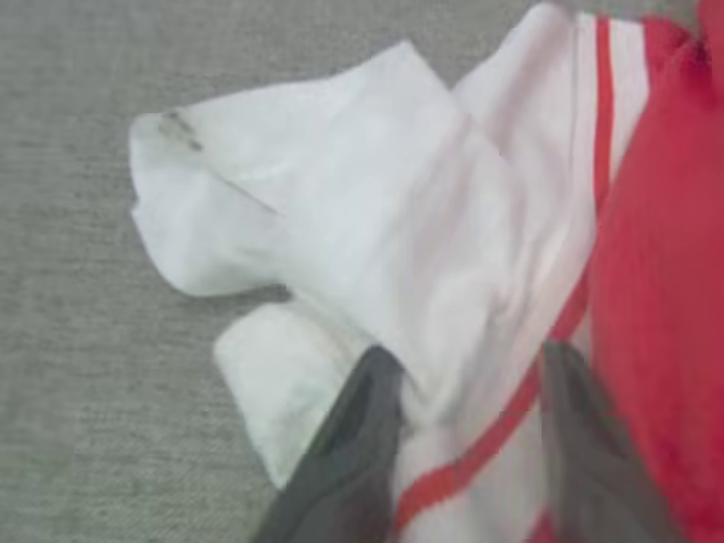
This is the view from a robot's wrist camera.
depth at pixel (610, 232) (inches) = 4.7
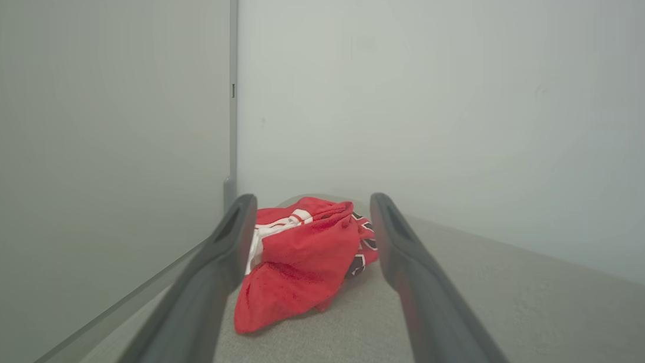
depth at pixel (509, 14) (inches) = 20.1
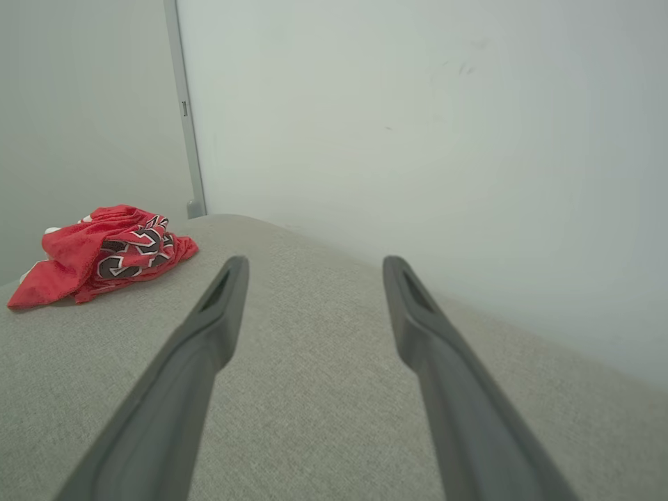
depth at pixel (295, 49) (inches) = 24.2
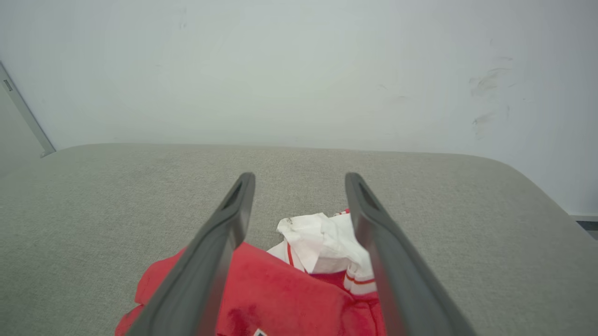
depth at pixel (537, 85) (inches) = 19.5
